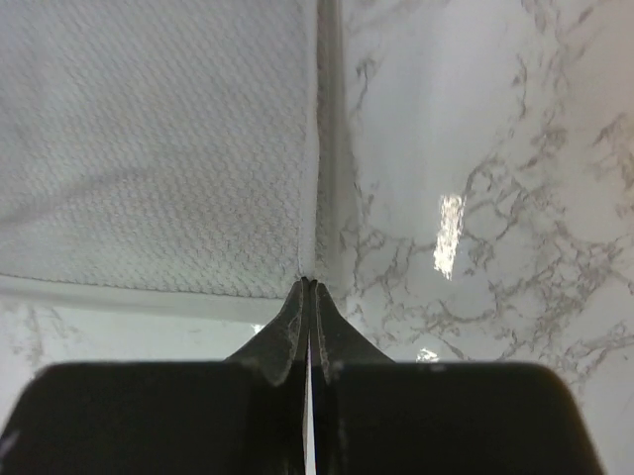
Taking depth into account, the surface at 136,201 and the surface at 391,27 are 14.4 cm apart.
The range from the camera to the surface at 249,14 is 16.7 cm.
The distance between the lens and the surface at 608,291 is 16.1 cm.
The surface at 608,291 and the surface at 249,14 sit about 19.4 cm from each other.
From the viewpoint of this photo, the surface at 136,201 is 19.3 cm away.
